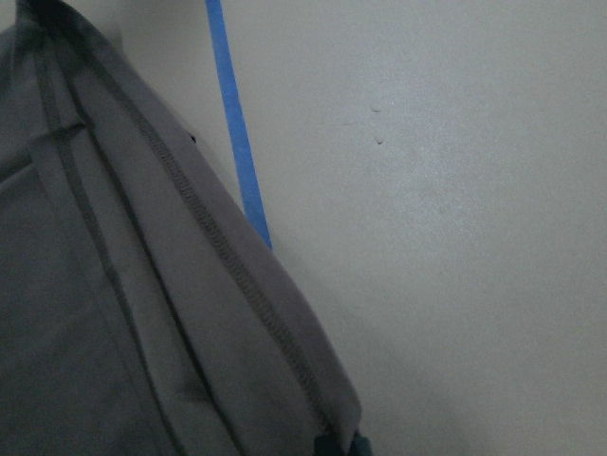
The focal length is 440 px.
Input: Which of the spot at (501,328) and the spot at (2,39) is the camera farther from? Use a full sentence.
Output: Measured from the camera, the farther of the spot at (501,328) and the spot at (2,39) is the spot at (2,39).
Input: Distance of the spot at (130,138) from the lens? Use a full sentence.
Output: In camera coordinates, the spot at (130,138) has a depth of 0.253 metres.
Input: Looking at this photo, what's the depth of the spot at (407,65)? Use a full sentence.
Output: In camera coordinates, the spot at (407,65) has a depth of 0.260 metres.
Input: I want to know how far the spot at (407,65) is from the spot at (2,39). Use a full sentence.
Output: The vector from the spot at (407,65) to the spot at (2,39) has a length of 0.265 metres.
Input: What's the distance from my viewpoint to the spot at (14,197)? Use a full sentence.
Output: The distance between the lens and the spot at (14,197) is 0.253 metres.
